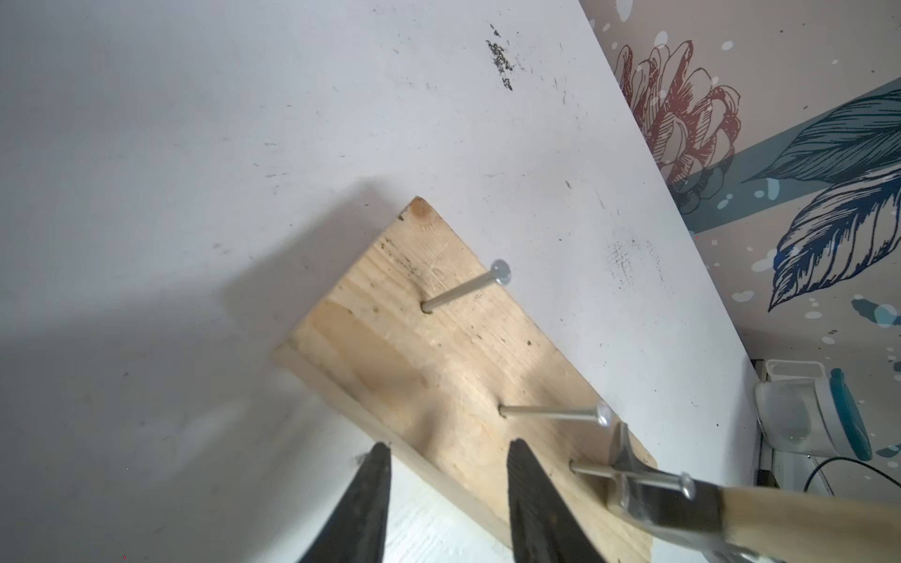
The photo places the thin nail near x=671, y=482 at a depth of 13 centimeters.
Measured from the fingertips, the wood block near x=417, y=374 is 3 centimeters away.
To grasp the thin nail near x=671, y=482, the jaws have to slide right.
